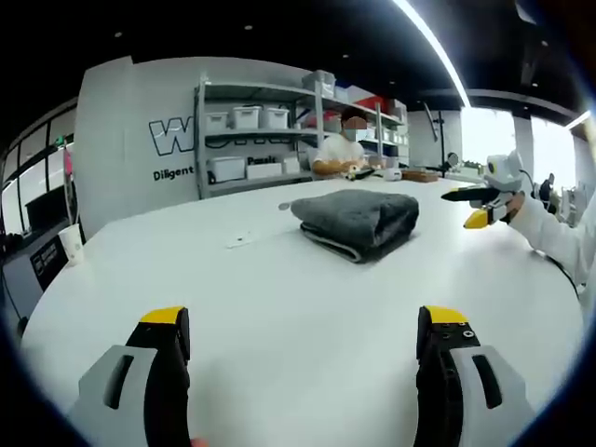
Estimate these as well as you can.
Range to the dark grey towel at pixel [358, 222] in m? About 0.25 metres
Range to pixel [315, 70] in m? About 2.80 metres
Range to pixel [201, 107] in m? About 1.50 metres
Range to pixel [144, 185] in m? About 1.80 metres
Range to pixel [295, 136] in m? About 2.85 metres
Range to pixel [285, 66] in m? About 2.49 metres
